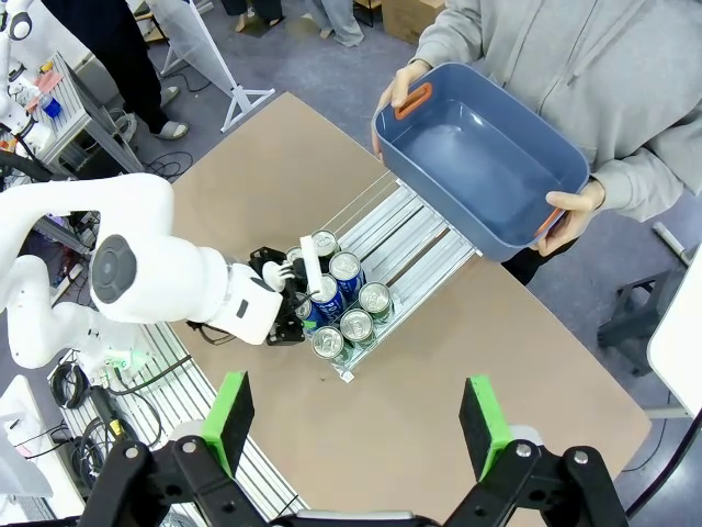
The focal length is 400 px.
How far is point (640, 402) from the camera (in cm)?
139.9
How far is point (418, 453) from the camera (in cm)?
66.7
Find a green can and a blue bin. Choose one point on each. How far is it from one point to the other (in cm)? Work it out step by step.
Green can: at (374, 296), depth ≈ 62.6 cm
Blue bin: at (484, 159), depth ≈ 60.4 cm
Offset across the image ≈ 28.7 cm
Depth offset = 62.6 - 60.4 = 2.2 cm
Distance = sqrt(offset across the image^2 + depth offset^2) = sqrt(28.7^2 + 2.2^2) = 28.8 cm
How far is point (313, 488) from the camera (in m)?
0.67
